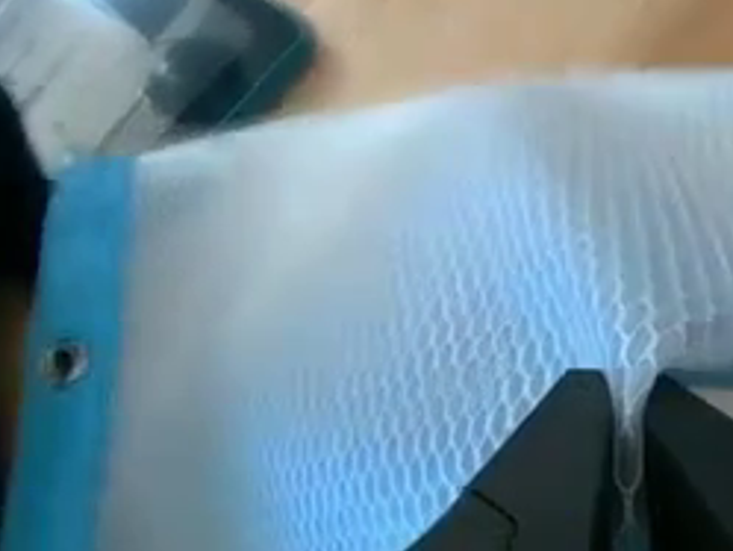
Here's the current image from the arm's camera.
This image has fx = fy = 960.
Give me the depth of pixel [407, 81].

0.273 metres or so.

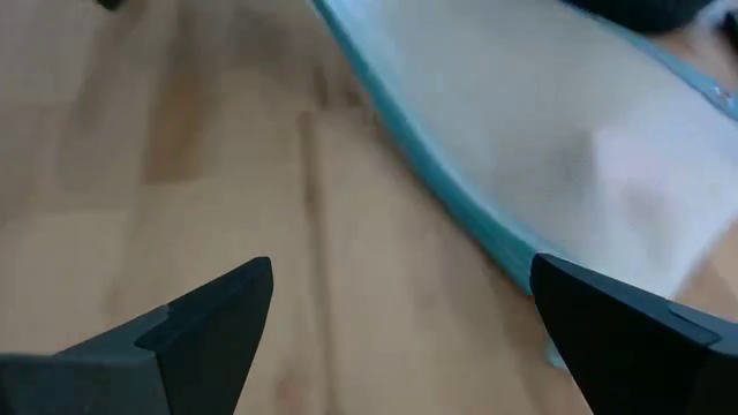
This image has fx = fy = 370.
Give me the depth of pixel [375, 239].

0.198 metres or so.

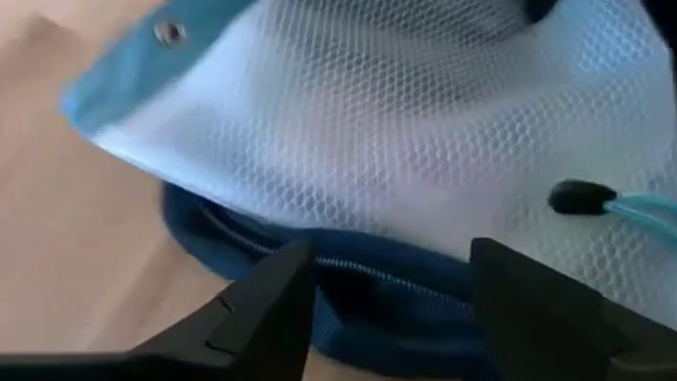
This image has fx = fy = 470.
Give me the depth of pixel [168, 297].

0.212 metres or so.

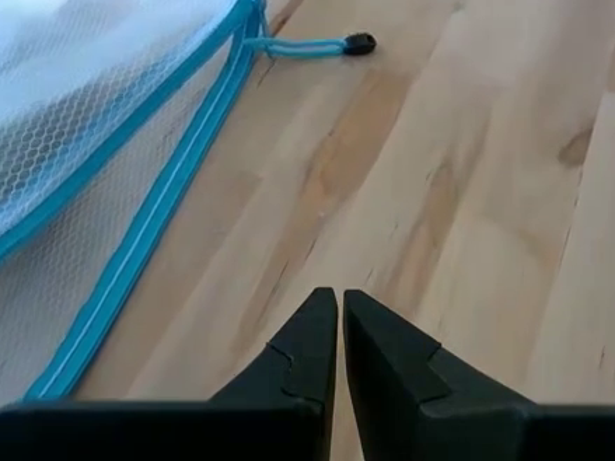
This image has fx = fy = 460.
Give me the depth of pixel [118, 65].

0.212 metres or so.

